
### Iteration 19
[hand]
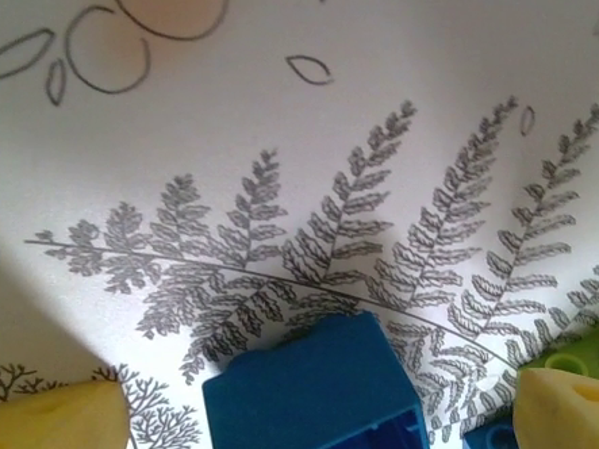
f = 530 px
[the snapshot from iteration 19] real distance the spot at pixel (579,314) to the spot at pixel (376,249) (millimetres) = 67

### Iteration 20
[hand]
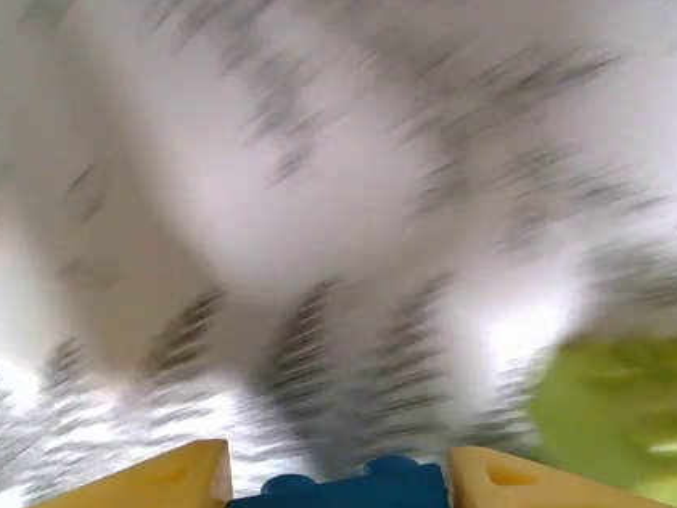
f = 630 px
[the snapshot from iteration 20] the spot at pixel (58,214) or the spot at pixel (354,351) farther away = spot at pixel (354,351)

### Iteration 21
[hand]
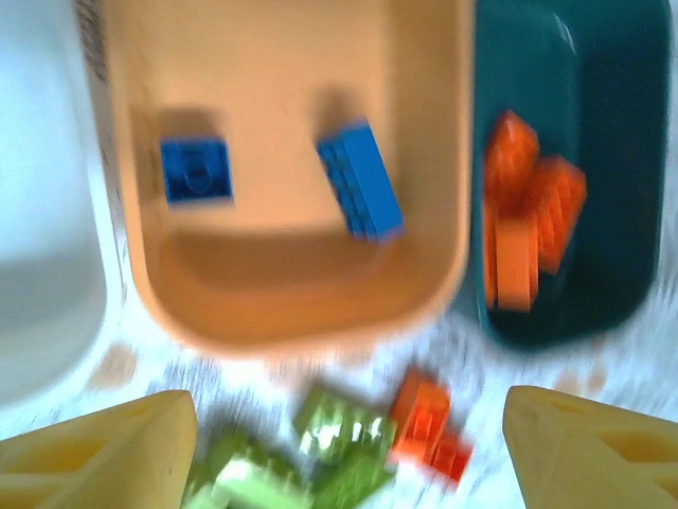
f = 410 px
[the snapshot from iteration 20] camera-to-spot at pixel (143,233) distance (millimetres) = 82
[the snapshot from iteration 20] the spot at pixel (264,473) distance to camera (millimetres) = 122
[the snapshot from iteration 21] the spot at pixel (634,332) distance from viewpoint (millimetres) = 400
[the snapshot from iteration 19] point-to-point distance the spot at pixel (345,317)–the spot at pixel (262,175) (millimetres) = 33
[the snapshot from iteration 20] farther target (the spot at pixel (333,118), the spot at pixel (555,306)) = spot at pixel (555,306)
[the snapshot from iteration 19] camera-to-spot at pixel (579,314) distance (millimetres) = 125
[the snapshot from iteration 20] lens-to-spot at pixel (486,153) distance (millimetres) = 91
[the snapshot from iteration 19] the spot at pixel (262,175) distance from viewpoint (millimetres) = 74
